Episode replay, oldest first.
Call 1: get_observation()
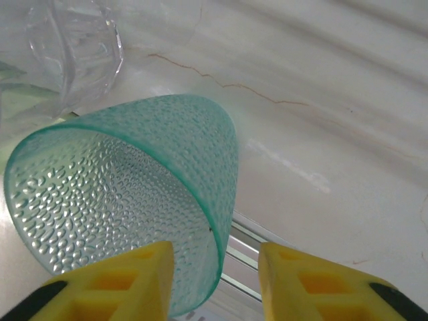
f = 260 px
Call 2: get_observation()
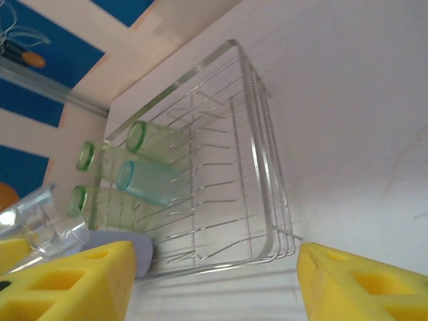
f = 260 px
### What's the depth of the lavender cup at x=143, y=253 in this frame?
47.4 centimetres

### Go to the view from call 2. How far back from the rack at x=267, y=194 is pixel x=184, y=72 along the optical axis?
39.5 centimetres

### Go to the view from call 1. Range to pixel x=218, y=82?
15.2 centimetres

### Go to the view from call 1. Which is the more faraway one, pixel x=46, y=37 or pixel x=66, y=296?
pixel x=46, y=37

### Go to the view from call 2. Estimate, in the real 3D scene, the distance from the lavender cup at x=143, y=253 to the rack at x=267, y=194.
30.9 centimetres

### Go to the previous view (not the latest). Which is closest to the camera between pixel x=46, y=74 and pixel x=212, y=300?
pixel x=46, y=74

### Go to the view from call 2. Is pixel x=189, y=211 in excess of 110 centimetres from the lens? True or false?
false

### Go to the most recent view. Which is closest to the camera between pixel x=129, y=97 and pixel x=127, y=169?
pixel x=127, y=169

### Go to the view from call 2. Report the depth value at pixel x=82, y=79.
86.2 centimetres

